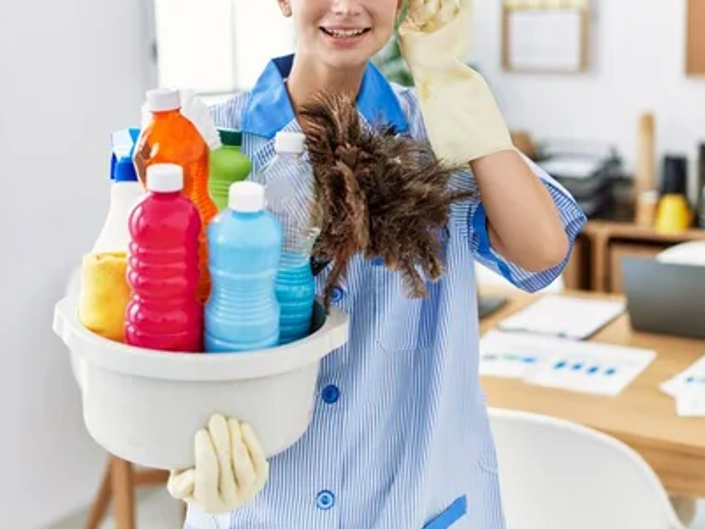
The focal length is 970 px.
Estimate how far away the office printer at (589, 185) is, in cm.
337.9
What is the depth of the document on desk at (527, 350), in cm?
194.9
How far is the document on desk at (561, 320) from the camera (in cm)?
218.8
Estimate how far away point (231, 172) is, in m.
0.90
